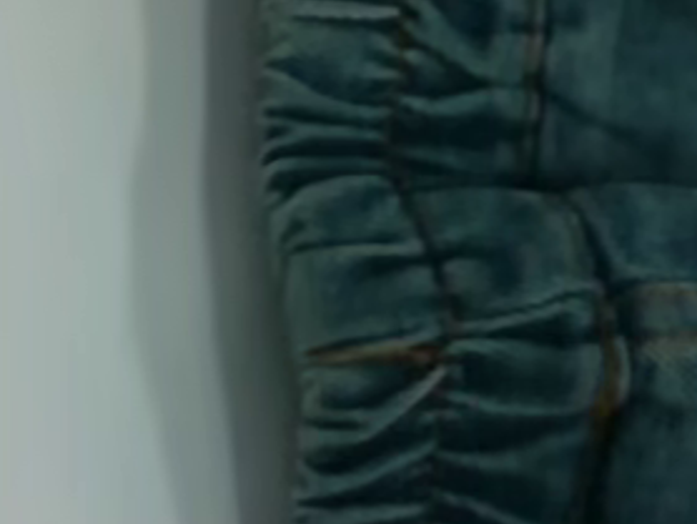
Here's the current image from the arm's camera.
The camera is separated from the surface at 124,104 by 19.3 cm.
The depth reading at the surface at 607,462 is 20.9 cm.
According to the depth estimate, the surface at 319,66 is 20.8 cm from the camera.
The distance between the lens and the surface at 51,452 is 17.6 cm.
